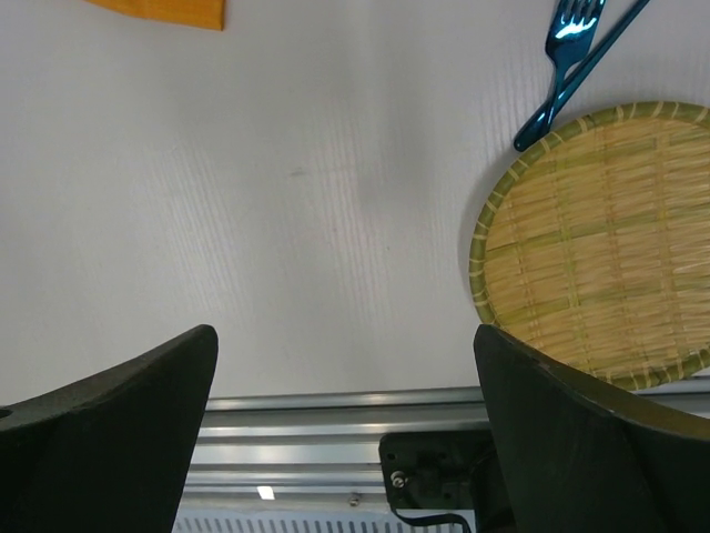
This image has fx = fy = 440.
The gripper is, relative to the blue fork @ (572, 28) in this image, on the left.
To line up with the gripper, the utensil @ (530, 132) must be moved to the left in this image.
Considering only the image's vertical axis, the way the utensil @ (530, 132) lies from the blue fork @ (572, 28) is down.
